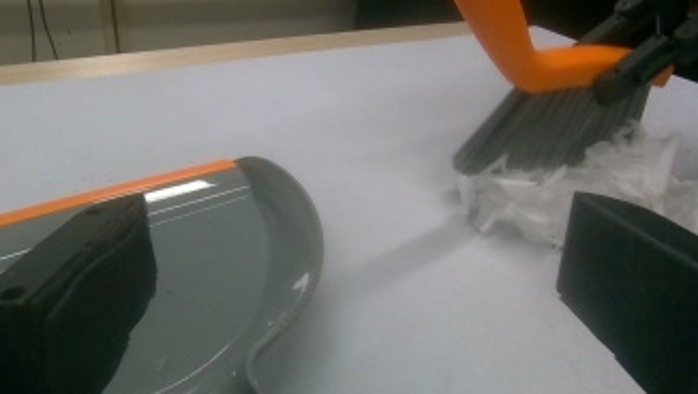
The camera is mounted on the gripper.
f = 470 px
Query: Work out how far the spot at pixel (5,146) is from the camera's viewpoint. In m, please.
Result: About 0.259 metres
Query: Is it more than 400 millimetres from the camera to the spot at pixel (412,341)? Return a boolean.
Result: False
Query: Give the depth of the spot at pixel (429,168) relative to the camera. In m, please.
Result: About 0.315 metres
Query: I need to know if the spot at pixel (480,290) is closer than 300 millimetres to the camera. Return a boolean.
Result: True
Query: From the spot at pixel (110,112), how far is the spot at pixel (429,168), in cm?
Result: About 22.3 centimetres
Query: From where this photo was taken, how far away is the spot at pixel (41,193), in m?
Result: About 0.232 metres
